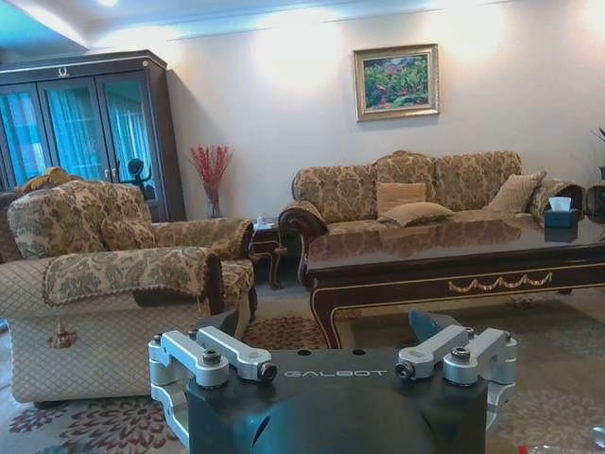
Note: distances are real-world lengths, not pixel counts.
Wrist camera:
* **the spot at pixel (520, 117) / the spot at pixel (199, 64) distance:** 313 cm.
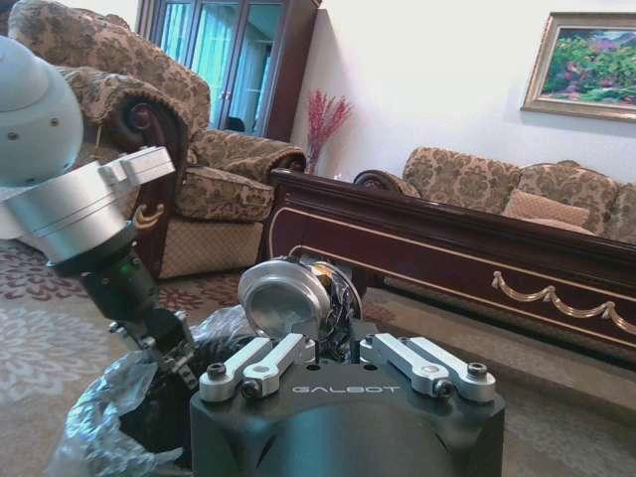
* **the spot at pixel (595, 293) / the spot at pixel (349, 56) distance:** 300 cm.
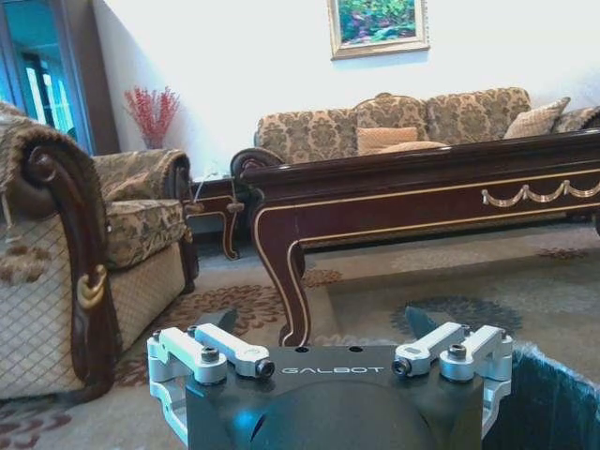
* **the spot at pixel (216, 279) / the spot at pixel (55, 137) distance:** 119 cm.
